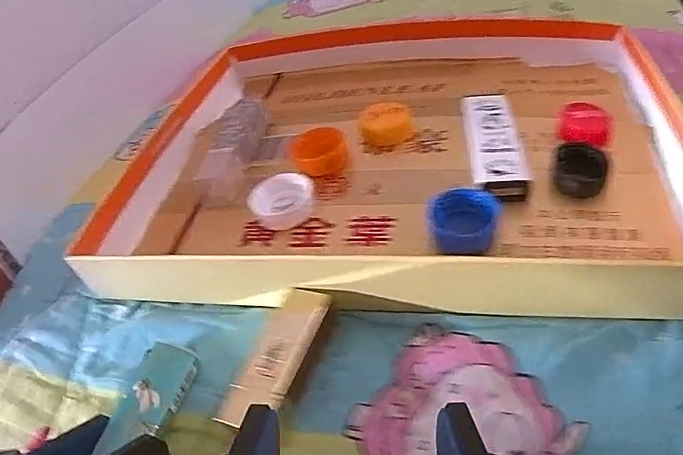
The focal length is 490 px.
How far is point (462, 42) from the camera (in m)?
0.311
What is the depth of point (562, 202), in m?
0.215
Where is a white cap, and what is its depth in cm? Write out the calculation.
Location: (279, 202)
Endpoints: (254, 215), (313, 186)
Apparent size = sqrt((313 - 254)**2 + (215 - 186)**2) = 66 px
Actual size ~ 3.2 cm
Distance = focal length * actual size / apparent size = 490 * 3.2 / 66 = 23.8 cm
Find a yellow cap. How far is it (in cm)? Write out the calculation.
Location: (387, 126)
Endpoints: (359, 125), (414, 125)
Apparent size = 414 - 359 = 55 px
Actual size ~ 3.0 cm
Distance = focal length * actual size / apparent size = 490 * 3.0 / 55 = 26.7 cm
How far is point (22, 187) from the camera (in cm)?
27.6
